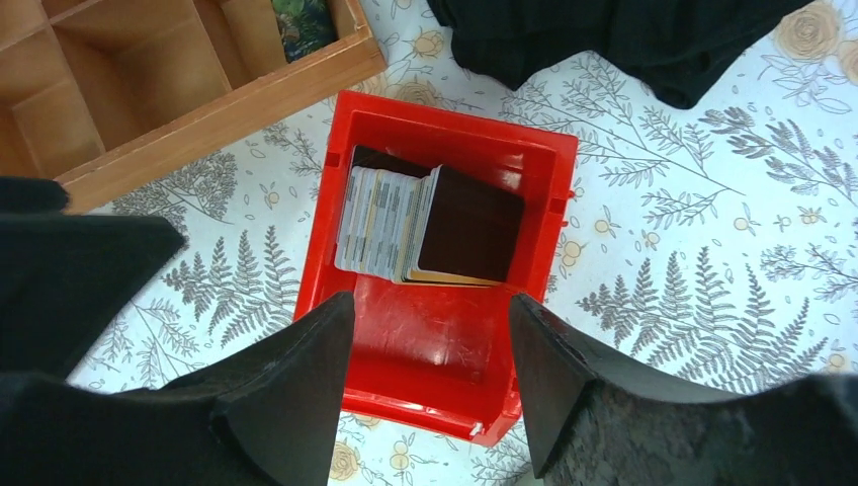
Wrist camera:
open gripper how much for the red plastic bin? (Unit: cm)

11.7

Estimate the distance between the camera and the red plastic bin. (Unit: cm)

28.4

Can you estimate how long the red plastic bin is? (Unit: cm)

17.6

